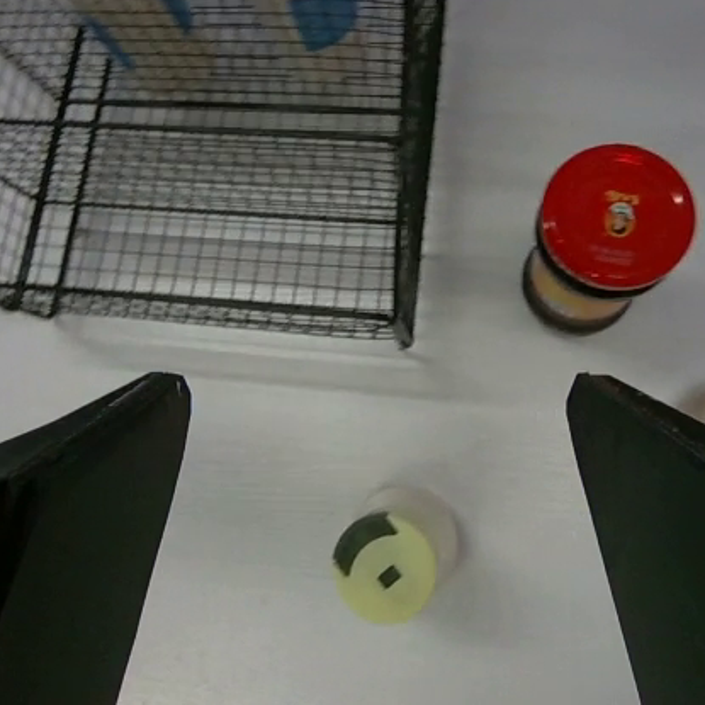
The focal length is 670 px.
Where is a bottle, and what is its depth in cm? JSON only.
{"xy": [129, 0], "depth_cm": 35.1}
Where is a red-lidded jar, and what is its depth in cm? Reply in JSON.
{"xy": [615, 221], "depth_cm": 28.7}
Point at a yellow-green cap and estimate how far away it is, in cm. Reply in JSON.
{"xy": [383, 559], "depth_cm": 29.5}
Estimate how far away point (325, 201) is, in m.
0.453
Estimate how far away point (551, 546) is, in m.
0.386
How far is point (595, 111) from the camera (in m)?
0.443
